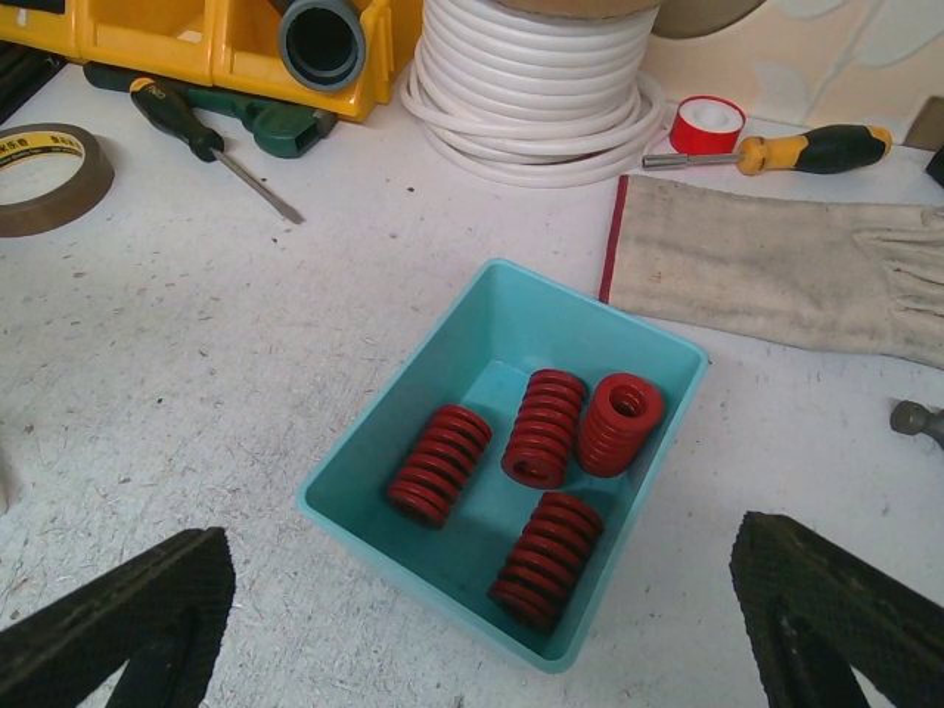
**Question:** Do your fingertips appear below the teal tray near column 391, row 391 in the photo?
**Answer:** Yes

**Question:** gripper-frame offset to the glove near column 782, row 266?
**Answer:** Right: 0.183 m / down: 0.036 m / forward: 0.261 m

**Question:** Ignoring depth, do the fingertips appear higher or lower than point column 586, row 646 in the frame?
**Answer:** Higher

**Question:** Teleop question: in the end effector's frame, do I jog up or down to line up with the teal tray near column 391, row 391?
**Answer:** Down

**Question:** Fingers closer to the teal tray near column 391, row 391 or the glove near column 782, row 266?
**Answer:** The teal tray

